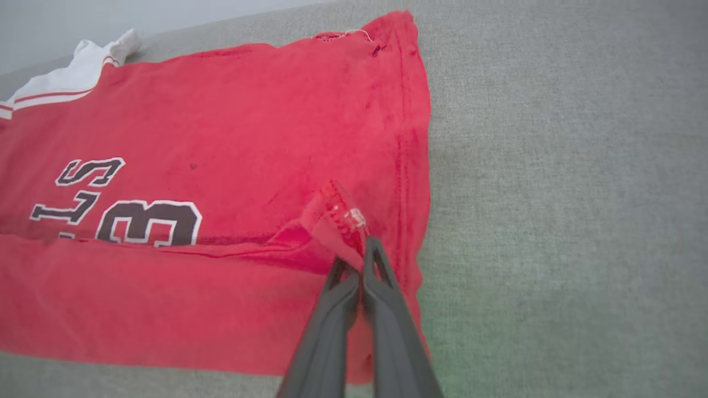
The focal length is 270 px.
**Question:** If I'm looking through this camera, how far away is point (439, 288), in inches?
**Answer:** 5.6 inches

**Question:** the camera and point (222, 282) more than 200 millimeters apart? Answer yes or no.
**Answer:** no

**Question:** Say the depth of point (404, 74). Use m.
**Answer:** 0.186 meters

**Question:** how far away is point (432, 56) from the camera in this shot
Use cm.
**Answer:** 20.9 centimeters

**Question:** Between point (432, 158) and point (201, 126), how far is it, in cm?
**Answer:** 16.6 centimeters

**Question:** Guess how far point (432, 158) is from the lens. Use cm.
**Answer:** 17.1 centimeters

